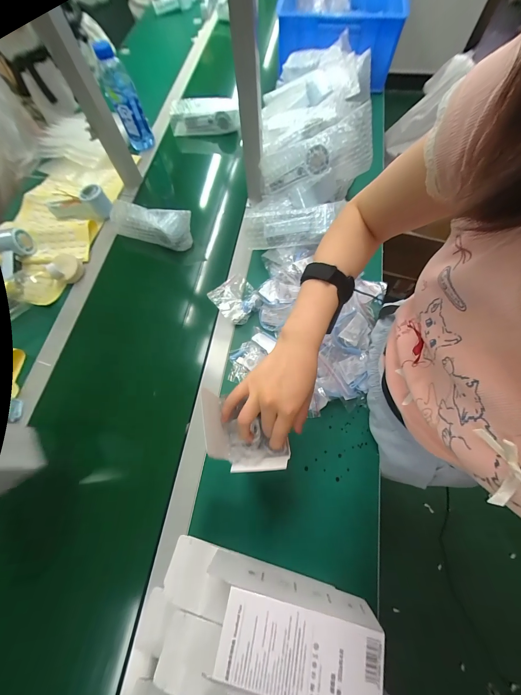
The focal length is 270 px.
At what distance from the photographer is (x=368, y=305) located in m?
0.547

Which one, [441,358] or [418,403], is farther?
[418,403]

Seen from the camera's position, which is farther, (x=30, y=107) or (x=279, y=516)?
(x=30, y=107)

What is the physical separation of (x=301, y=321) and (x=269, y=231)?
29.8cm

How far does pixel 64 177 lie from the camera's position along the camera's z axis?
2.346 feet

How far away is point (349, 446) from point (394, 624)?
1026 millimetres

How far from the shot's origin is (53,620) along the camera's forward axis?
2.183 feet

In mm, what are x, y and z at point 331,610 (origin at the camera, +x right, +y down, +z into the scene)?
(77, 284, 287)

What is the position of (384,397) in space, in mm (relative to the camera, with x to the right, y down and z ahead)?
(184, 75, 394)

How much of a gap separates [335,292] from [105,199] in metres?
0.632

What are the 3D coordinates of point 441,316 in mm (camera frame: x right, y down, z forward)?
(146, -25, 215)

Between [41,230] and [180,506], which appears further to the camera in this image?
[41,230]

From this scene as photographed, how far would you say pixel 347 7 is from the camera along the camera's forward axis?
3.085ft

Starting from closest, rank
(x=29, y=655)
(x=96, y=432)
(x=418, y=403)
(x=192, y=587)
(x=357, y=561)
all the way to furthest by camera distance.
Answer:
(x=418, y=403) → (x=192, y=587) → (x=357, y=561) → (x=29, y=655) → (x=96, y=432)

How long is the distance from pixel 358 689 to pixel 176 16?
6.047ft

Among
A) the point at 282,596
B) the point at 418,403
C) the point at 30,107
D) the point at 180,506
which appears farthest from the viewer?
the point at 30,107

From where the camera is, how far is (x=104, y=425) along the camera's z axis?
0.889 metres

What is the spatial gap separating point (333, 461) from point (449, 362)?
1.030 feet

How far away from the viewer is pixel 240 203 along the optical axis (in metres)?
1.171

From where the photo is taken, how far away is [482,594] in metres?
0.980

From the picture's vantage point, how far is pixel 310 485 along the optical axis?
1.481ft

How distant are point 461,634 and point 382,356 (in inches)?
49.11

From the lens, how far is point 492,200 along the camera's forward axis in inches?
5.78
